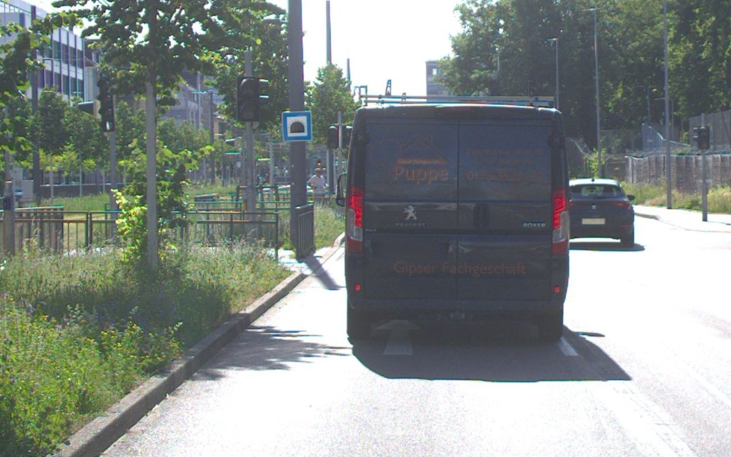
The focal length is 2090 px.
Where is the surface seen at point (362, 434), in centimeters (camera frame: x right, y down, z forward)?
(-2, 120, 1227)

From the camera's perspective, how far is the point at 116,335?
15.3 meters

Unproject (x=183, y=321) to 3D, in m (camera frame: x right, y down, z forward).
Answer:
(-1.51, 0.77, 17.51)

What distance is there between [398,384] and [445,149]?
133 inches

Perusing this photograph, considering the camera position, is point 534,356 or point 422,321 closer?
point 534,356

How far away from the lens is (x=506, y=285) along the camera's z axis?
18168mm

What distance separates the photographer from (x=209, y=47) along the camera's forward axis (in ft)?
83.2

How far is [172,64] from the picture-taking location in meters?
25.9

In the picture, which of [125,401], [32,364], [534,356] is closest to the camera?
[125,401]

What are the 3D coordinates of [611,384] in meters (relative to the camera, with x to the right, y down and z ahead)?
(1.82, 1.15, 15.47)

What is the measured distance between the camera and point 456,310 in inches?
713

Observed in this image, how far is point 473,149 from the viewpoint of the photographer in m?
18.2

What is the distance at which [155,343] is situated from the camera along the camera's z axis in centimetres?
1503

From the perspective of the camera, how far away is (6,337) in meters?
14.1

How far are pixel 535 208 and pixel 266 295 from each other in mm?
5767

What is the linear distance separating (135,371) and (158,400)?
70 cm

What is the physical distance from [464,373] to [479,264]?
2.08m

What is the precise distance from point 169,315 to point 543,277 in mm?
3273

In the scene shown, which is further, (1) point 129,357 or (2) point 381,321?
(2) point 381,321

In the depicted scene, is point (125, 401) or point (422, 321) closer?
point (125, 401)

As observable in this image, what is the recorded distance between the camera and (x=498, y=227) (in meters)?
18.2

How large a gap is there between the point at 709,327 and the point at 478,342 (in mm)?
3129

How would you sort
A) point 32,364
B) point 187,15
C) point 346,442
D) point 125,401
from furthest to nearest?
point 187,15 → point 32,364 → point 125,401 → point 346,442
